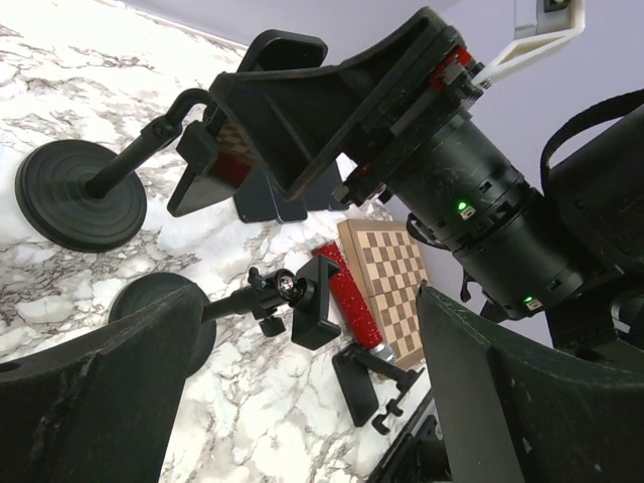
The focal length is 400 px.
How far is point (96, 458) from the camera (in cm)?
8.2
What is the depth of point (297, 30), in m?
0.698
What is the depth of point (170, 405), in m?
0.121
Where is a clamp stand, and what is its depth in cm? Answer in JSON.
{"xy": [354, 361], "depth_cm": 62.6}
